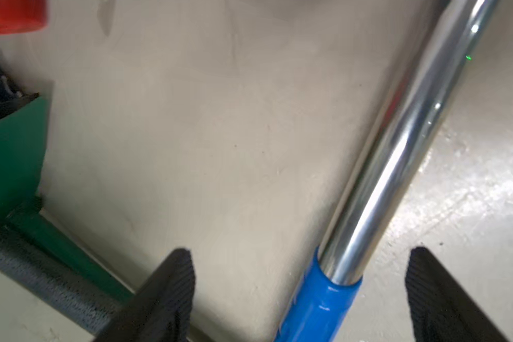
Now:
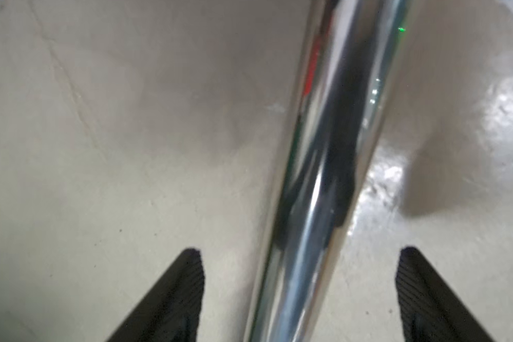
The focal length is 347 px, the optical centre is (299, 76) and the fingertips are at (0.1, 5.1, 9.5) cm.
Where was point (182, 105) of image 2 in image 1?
[312, 52]
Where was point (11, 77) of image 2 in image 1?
[188, 16]
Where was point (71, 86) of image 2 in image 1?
[232, 28]
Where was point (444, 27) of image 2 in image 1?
out of view
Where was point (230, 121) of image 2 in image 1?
[347, 69]
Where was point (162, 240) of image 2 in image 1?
[267, 157]
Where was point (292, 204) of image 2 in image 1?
[376, 152]
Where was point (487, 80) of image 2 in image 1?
out of view
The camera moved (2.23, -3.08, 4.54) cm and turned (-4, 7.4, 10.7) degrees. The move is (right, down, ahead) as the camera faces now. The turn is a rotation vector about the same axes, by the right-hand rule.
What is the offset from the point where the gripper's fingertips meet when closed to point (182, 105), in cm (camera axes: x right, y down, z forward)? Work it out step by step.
Match in image 1: (312, 52)
Lens distortion: small
With the camera's turn undone = (312, 52) rotated by (4, -7.4, -10.7) degrees = (260, 30)
Shift in x = 260 - 182 = 78 px
Pixels from centre = 260 - 299 = -39 px
Depth = (focal length * move right - pixels from centre * move ahead) / shift = (347 * 2.23 - (-39) * 4.54) / 78 = (773.81 - (-177.06)) / 78 = 950.87 / 78 = 12.2 cm
Right of the camera = (x - centre x) * depth / focal length = (182 - 299) * 12.2 / 347 = -4.1 cm
Down from the camera = (y - centre y) * depth / focal length = (105 - 76) * 12.2 / 347 = 1.0 cm
Offset = (right, down, depth) - fingertips = (-4.1, 1.0, 12.2) - (0.1, 5.1, 9.5) = (-4.2, -4.1, 2.7) cm
Would closing now pinch that exact spot? no
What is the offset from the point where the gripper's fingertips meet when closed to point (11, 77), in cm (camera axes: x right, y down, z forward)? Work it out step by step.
Match in image 1: (188, 16)
Lens distortion: small
With the camera's turn undone = (188, 16) rotated by (4, -7.4, -10.7) degrees = (122, 14)
Shift in x = 122 - 11 = 111 px
Pixels from centre = 122 - 299 = -177 px
Depth = (focal length * move right - pixels from centre * move ahead) / shift = (347 * 2.23 - (-177) * 4.54) / 111 = (773.81 - (-803.58)) / 111 = 1577.39 / 111 = 14.2 cm
Right of the camera = (x - centre x) * depth / focal length = (11 - 299) * 14.2 / 347 = -11.8 cm
Down from the camera = (y - centre y) * depth / focal length = (77 - 76) * 14.2 / 347 = 0.0 cm
Offset = (right, down, depth) - fingertips = (-11.8, 0.0, 14.2) - (0.1, 5.1, 9.5) = (-11.9, -5.1, 4.7) cm
Would closing now pinch that exact spot? no
